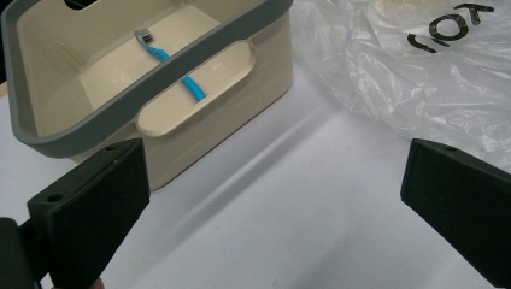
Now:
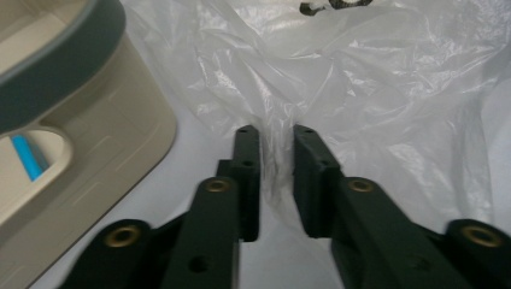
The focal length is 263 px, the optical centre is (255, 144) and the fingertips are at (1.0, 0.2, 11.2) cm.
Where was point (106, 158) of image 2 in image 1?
[262, 77]
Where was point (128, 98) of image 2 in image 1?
[284, 40]
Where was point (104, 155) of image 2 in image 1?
[262, 75]
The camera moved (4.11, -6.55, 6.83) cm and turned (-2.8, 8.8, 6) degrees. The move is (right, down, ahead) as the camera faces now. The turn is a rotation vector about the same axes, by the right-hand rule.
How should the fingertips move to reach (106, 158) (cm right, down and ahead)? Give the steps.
Same point in image 1: (262, 77)
Lens distortion: small
Without the rotation = (262, 77) rotated by (2.8, -8.8, -6) degrees = (213, 64)
Disparity in x = 213 - 106 = 107 px
Pixels from centre = 213 - 255 = -42 px
Depth = (focal length * move right - pixels from centre * move ahead) / disparity = (263 * 4.11 - (-42) * 6.83) / 107 = (1080.93 - (-286.86)) / 107 = 1367.79 / 107 = 12.8 cm
Right of the camera = (x - centre x) * depth / focal length = (106 - 255) * 12.8 / 263 = -7.3 cm
Down from the camera = (y - centre y) * depth / focal length = (158 - 144) * 12.8 / 263 = 0.7 cm
Offset = (right, down, depth) - fingertips = (-7.3, 0.7, 12.8) - (1.0, 0.2, 11.2) = (-8.3, 0.5, 1.6) cm
Between the fingers? no
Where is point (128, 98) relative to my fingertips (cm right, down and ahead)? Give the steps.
Same point in image 1: (284, 40)
Lens distortion: small
Without the rotation = (284, 40) rotated by (2.8, -8.8, -6) degrees = (232, 25)
Disparity in x = 232 - 128 = 104 px
Pixels from centre = 232 - 255 = -23 px
Depth = (focal length * move right - pixels from centre * move ahead) / disparity = (263 * 4.11 - (-23) * 6.83) / 104 = (1080.93 - (-157.09)) / 104 = 1238.02 / 104 = 11.9 cm
Right of the camera = (x - centre x) * depth / focal length = (128 - 255) * 11.9 / 263 = -5.7 cm
Down from the camera = (y - centre y) * depth / focal length = (98 - 144) * 11.9 / 263 = -2.1 cm
Offset = (right, down, depth) - fingertips = (-5.7, -2.1, 11.9) - (1.0, 0.2, 11.2) = (-6.7, -2.3, 0.7) cm
Between the fingers? no
